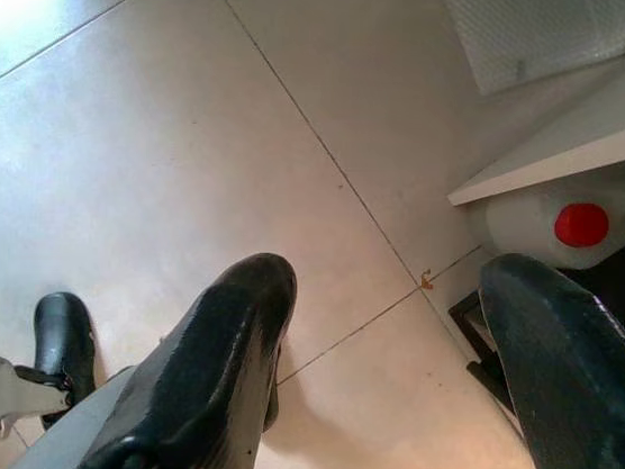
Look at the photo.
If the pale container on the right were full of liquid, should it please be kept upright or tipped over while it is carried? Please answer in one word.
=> Upright
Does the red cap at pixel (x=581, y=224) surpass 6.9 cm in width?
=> No
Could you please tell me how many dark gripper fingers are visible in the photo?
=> Two gripper fingers
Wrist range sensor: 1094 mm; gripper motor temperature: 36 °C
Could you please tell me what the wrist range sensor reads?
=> The wrist range sensor reads 1094 mm.
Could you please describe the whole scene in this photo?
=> The camera looks down at a pale tiled floor with dark lines between the tiles, and two dark, glossy gripper fingers reach in from the bottom. On the right are a white panel edge and a whitish container with a round, bright-coloured top. A dark shoe is visible at the lower left, and a piece of clear, textured material is at the upper right.
